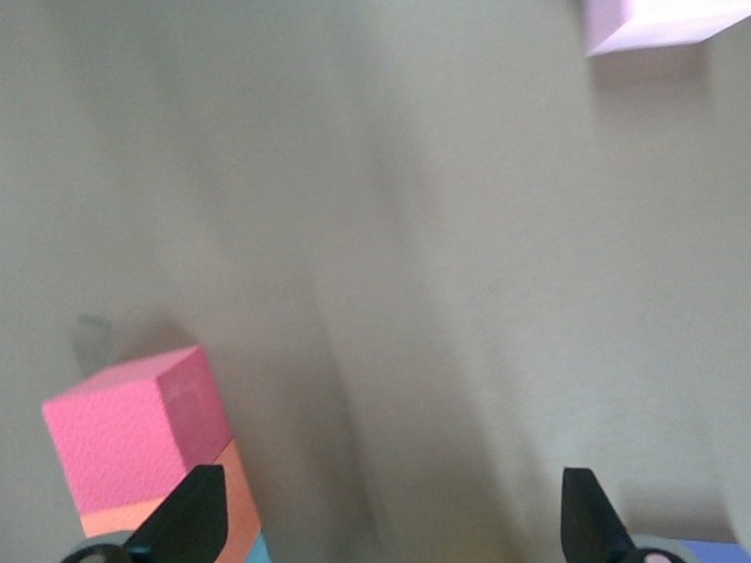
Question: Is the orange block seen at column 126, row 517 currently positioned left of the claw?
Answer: Yes.

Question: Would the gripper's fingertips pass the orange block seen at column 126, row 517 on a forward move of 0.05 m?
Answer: No.

